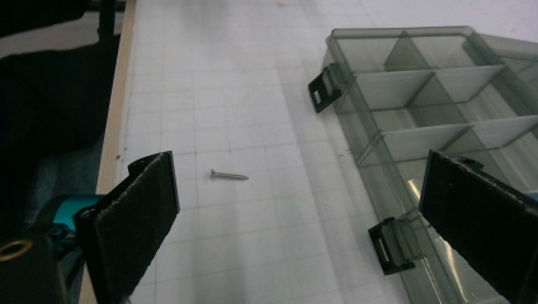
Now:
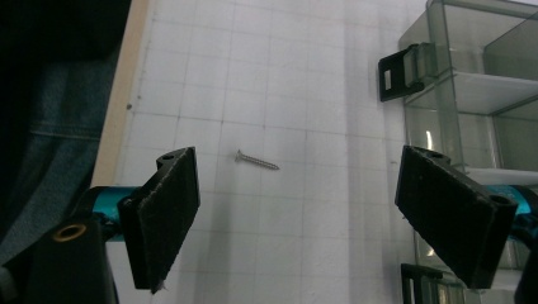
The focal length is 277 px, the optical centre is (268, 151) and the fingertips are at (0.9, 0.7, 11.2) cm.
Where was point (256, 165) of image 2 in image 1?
[229, 179]
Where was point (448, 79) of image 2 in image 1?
[353, 81]
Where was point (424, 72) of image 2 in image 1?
[337, 82]
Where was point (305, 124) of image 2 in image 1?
[262, 142]
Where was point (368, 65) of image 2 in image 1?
[302, 92]
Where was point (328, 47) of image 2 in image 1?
[268, 86]
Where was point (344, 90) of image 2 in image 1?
[287, 112]
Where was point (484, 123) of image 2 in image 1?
[403, 115]
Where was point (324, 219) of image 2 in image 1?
[295, 210]
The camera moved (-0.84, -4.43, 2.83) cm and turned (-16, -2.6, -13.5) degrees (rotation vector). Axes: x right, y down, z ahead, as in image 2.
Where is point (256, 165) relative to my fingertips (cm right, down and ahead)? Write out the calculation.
In image 1: (229, 179)
Lens distortion: small
Corrected for the turn = (229, 179) rotated by (16, 2.6, 13.5) degrees = (245, 93)
Parallax in y = 93 − 165 = -72 px
Pixels from centre = 93 − 151 = -58 px
Depth = (focal length × move down − pixels from centre × move ahead) / parallax = (277 × (-4.43) − (-58) × 2.83) / (-72) = (-1227.11 − (-164.14)) / (-72) = -1062.97 / (-72) = 14.8 cm
Right of the camera = (x − centre x) × depth / focal length = (256 − 268) × 14.8 / 277 = -0.6 cm
Down from the camera = (y − centre y) × depth / focal length = (165 − 151) × 14.8 / 277 = 0.7 cm
Offset = (right, down, depth) − fingertips = (-0.6, 0.7, 14.8) − (0.9, 0.7, 11.2) = (-1.5, 0.0, 3.6) cm
Is that point where the fingertips would close? no
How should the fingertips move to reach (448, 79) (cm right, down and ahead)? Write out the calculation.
In image 1: (353, 81)
Lens distortion: small
Corrected for the turn = (353, 81) rotated by (16, 2.6, 13.5) degrees = (403, 16)
Parallax in y = 16 − 79 = -63 px
Pixels from centre = 16 − 151 = -135 px
Depth = (focal length × move down − pixels from centre × move ahead) / parallax = (277 × (-4.43) − (-135) × 2.83) / (-63) = (-1227.11 − (-382.05)) / (-63) = -845.06 / (-63) = 13.4 cm
Right of the camera ≈ 8.8 cm
Down from the camera ≈ -3.6 cm
Offset = (right, down, depth) − fingertips = (8.8, -3.6, 13.4) − (0.9, 0.7, 11.2) = (7.9, -4.3, 2.2) cm
Is that point where the fingertips would close? no
